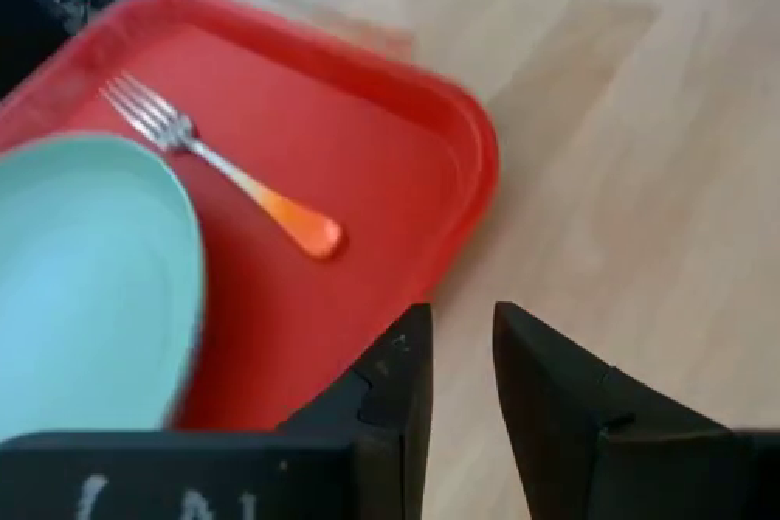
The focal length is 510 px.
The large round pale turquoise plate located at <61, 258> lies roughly 29.0 centimeters from the fingertips.
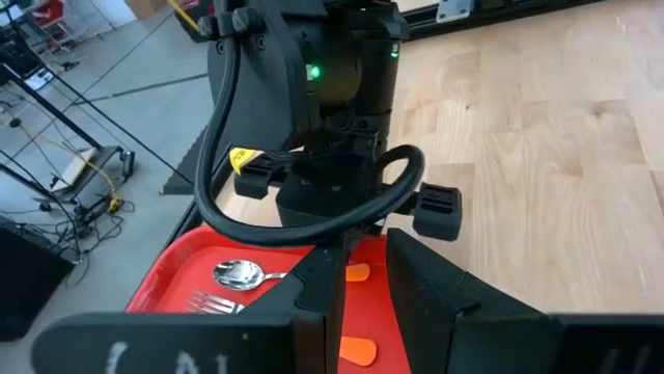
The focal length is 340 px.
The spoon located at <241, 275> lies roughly 28.1 centimeters from the fingertips.
